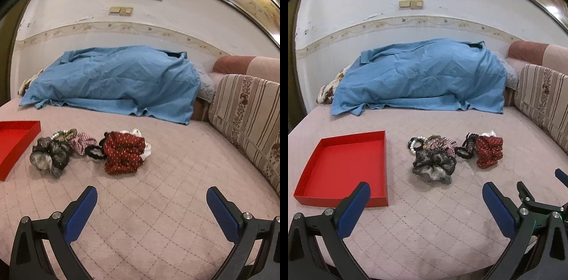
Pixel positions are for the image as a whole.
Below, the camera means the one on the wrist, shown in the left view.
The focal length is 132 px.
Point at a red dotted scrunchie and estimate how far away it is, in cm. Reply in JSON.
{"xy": [123, 154], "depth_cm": 24.0}
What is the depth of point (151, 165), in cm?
30.2
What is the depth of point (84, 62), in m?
0.584
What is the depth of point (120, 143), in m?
0.243
